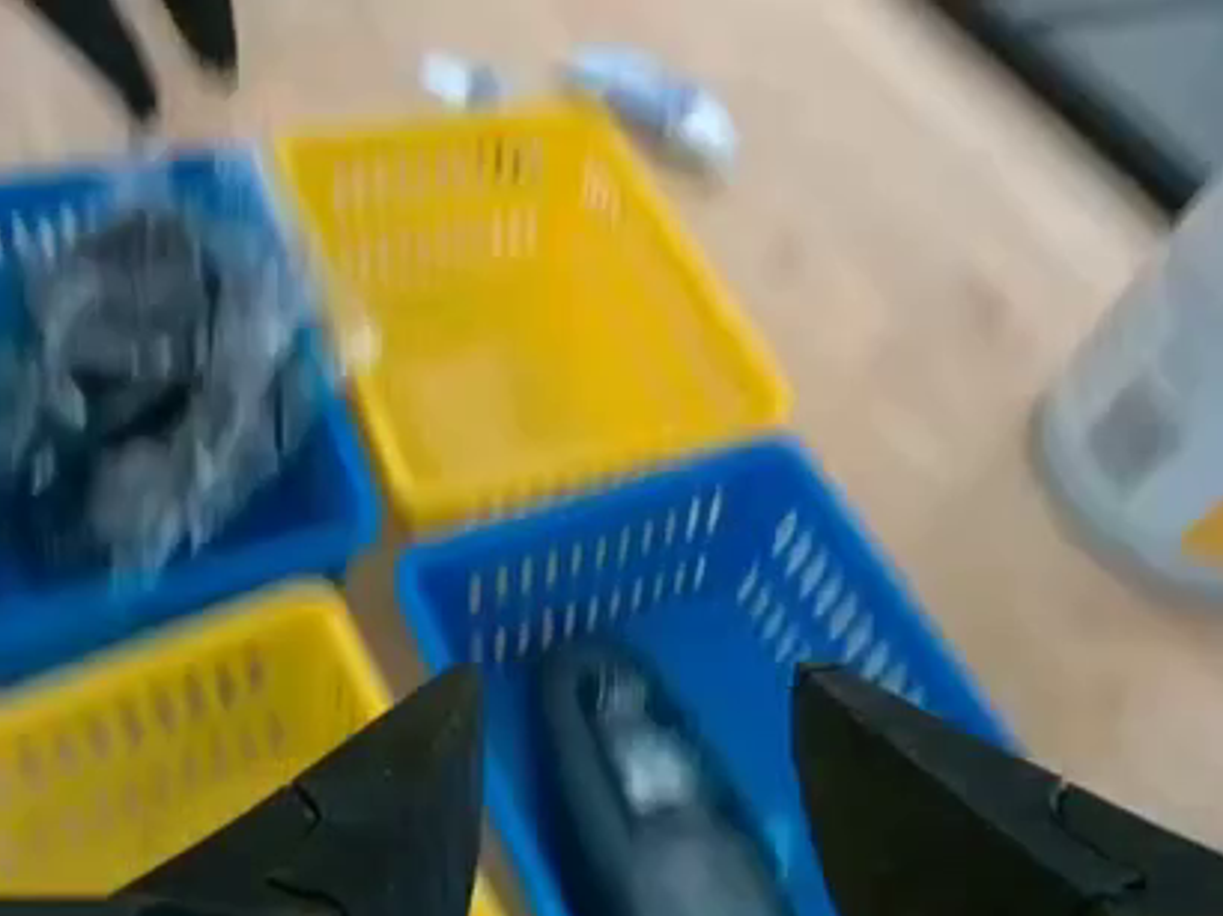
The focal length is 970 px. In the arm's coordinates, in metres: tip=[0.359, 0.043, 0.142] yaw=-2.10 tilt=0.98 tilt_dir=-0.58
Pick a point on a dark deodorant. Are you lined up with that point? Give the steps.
Dark deodorant: pixel (660, 845)
Where the gripper would land, going straight down: (564, 903)
Error right in the image ≈ 0.023 m
Error up in the image ≈ 0.017 m
Image right, in the arm's axes = (cos(yaw), sin(yaw)) = (cos(-2.10), sin(-2.10)) = (-0.505, -0.863)
Image up, in the arm's axes = (-sin(yaw), cos(yaw)) = (0.863, -0.505)
Move = error right × image right + error up × image up = 0.023 × (-0.505, -0.863) + 0.017 × (0.863, -0.505) = (0.003, -0.028) m
Goal = tip + move = (0.359, 0.043) + (0.003, -0.028) = (0.362, 0.015) m
Length of the move = √(0.003² + (-0.028)²) = 0.028 m
Lined up (within 0.02 m)? 0.028 ≥ 0.02, so no
